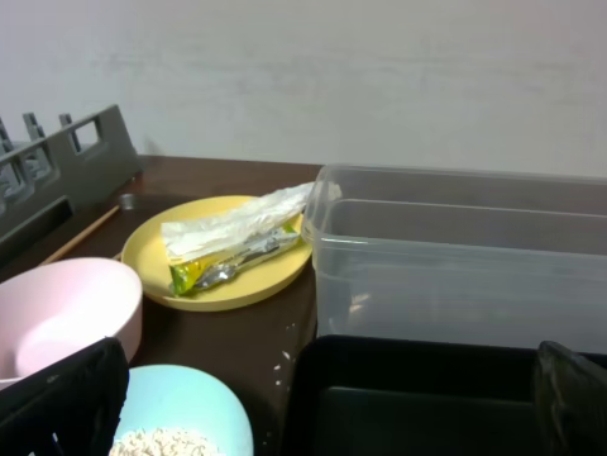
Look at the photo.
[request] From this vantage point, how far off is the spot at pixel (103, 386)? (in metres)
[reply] The spot at pixel (103, 386) sits about 0.089 m away.
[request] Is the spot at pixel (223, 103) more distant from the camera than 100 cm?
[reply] no
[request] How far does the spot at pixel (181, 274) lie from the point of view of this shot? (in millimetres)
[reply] Around 368 mm.
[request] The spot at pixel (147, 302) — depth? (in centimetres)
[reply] The spot at pixel (147, 302) sits about 36.5 cm away.
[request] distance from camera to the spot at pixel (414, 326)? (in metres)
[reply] I'd estimate 0.291 m.
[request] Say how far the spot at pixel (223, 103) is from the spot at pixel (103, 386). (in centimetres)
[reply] It's about 56.9 cm.
